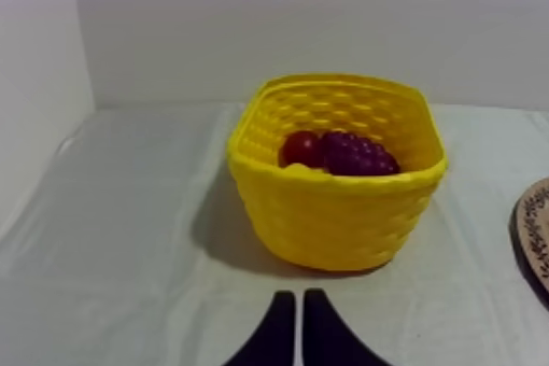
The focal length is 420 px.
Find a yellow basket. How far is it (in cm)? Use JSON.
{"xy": [333, 221], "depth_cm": 32.6}
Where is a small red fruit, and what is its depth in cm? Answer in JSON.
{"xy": [300, 151], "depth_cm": 47.9}
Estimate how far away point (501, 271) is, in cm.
36.7
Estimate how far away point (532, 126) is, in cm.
60.6
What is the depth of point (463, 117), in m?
0.63
